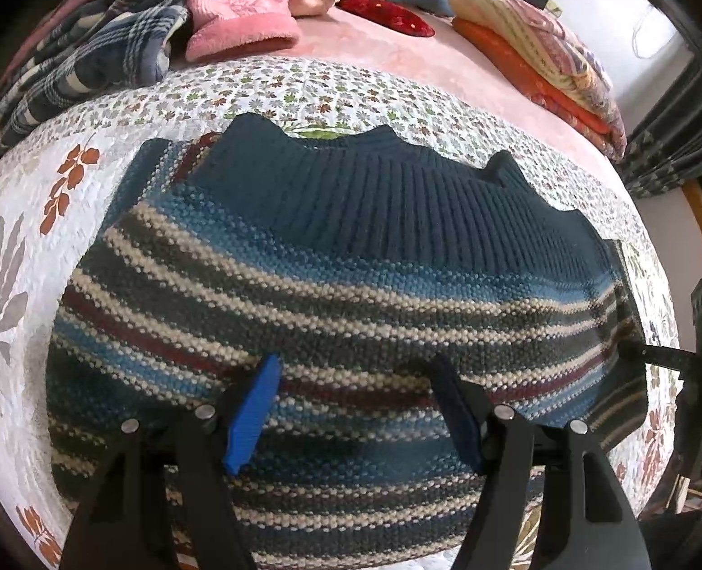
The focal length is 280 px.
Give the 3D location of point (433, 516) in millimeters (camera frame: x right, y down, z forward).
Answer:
(41, 115, 96)

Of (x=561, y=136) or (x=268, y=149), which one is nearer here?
(x=268, y=149)

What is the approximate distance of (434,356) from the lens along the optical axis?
0.120 metres

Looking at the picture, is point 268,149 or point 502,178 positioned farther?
point 502,178

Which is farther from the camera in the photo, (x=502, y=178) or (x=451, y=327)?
(x=502, y=178)

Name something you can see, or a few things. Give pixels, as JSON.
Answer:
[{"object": "floral quilt", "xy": [128, 119]}, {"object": "plaid blanket", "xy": [91, 43]}, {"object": "pink garment", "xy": [245, 34]}]

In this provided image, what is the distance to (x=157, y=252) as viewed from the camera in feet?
0.324

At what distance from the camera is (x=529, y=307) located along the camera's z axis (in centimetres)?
14.1

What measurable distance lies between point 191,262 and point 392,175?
0.125 m

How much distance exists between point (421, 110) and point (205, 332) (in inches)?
11.55

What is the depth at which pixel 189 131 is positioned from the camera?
0.175m

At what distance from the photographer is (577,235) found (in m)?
0.203

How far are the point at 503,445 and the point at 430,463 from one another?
0.063 metres

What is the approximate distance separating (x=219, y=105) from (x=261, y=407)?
0.815ft

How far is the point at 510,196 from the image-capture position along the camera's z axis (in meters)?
0.186

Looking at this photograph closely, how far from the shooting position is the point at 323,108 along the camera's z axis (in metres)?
0.216

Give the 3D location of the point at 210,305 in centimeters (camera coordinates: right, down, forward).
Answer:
(-6.1, 0.9, 11.0)

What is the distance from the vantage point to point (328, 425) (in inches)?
4.13
